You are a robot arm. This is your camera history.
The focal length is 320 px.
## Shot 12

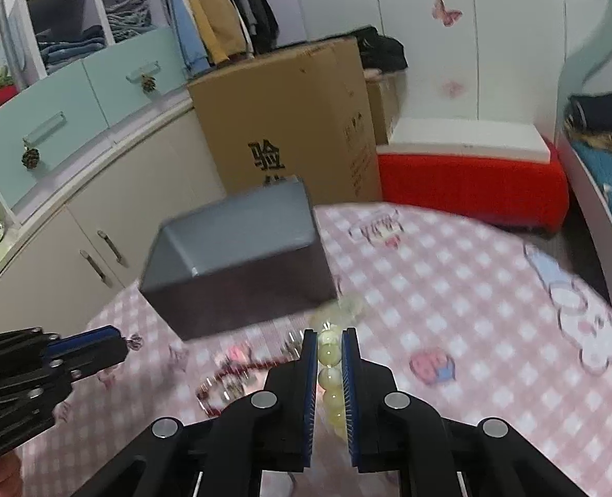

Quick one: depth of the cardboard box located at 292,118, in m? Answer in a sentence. Seen from the camera, the cardboard box located at 292,118 lies at a depth of 0.791 m.
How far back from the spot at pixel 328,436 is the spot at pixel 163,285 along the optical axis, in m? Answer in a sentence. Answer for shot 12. The spot at pixel 163,285 is farther from the camera than the spot at pixel 328,436 by 0.049 m.
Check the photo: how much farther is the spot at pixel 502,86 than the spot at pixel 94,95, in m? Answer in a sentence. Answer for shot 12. With the spot at pixel 94,95 set to zero depth, the spot at pixel 502,86 sits at 0.366 m.
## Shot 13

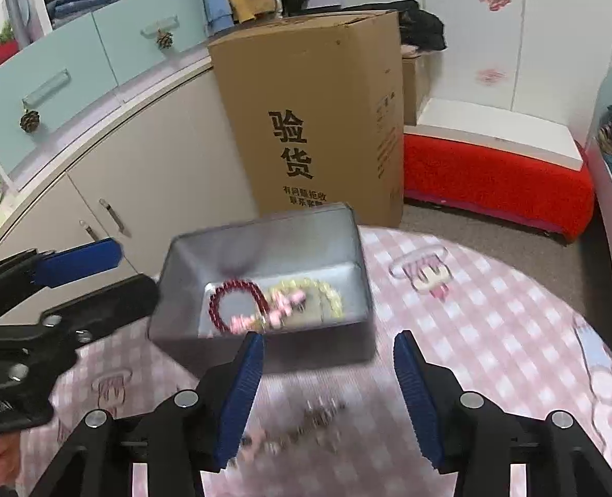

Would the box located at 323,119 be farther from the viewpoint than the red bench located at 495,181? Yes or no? No.
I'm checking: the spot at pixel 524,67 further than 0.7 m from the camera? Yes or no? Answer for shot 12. Yes.
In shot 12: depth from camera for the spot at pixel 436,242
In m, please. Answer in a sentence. The camera sees the spot at pixel 436,242 at a depth of 0.271 m.
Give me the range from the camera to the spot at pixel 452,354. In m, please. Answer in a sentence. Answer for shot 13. The z-distance from the camera to the spot at pixel 452,354 is 0.201 m.
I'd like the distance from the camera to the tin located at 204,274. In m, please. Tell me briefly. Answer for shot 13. The tin located at 204,274 sits 0.276 m from the camera.
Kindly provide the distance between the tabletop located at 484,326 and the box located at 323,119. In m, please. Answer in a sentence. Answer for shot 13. Measured in 3D, the distance from the tabletop located at 484,326 to the box located at 323,119 is 0.678 m.
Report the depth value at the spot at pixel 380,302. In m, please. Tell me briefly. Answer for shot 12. The spot at pixel 380,302 sits 0.240 m from the camera.
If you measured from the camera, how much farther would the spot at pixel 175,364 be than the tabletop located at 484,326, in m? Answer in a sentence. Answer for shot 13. The difference in camera distance, the spot at pixel 175,364 minus the tabletop located at 484,326, is 0.032 m.
